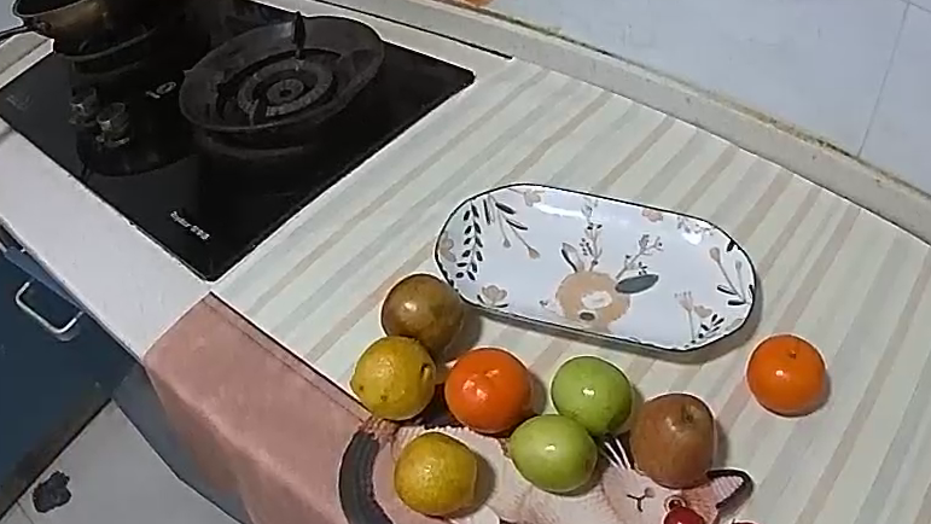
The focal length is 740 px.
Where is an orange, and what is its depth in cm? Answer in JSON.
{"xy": [784, 370], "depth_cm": 54.4}
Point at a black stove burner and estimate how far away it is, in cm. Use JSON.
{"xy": [214, 190], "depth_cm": 74.3}
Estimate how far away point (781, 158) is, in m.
0.735
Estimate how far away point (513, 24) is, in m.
0.841
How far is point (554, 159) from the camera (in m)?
0.752
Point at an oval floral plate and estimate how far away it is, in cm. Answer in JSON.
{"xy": [569, 261], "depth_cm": 65.9}
